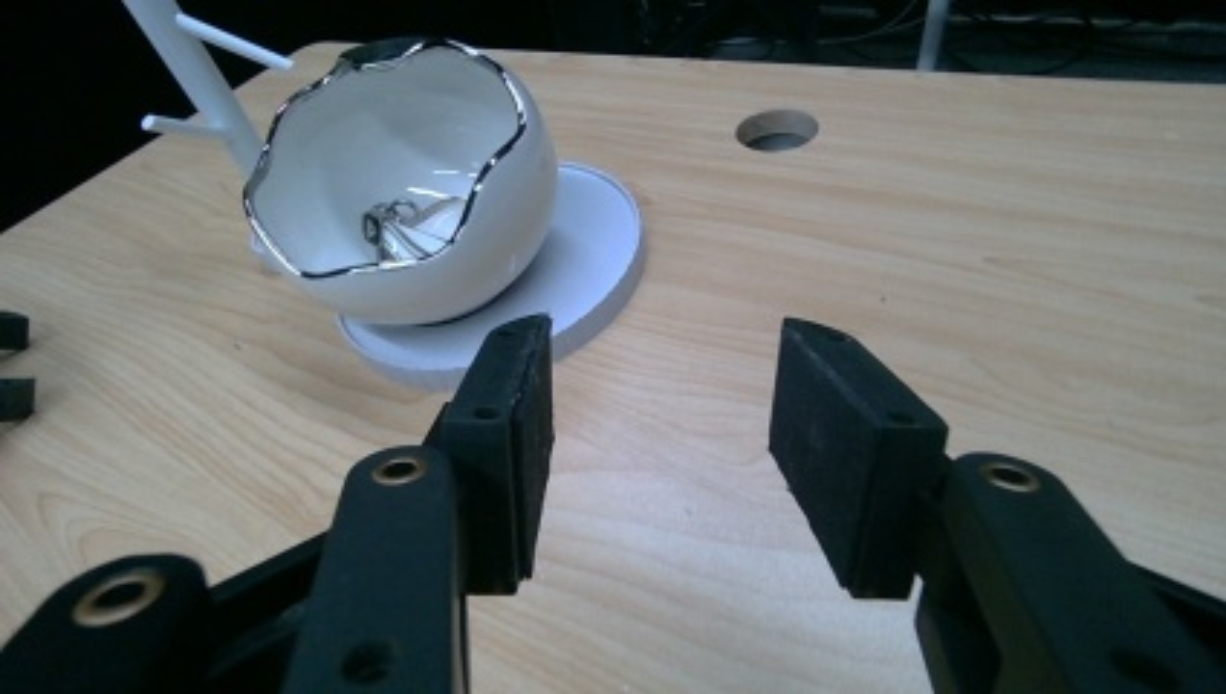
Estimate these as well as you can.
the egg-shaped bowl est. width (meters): 0.140
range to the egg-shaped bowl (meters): 0.330
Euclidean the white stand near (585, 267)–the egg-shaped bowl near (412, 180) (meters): 0.106
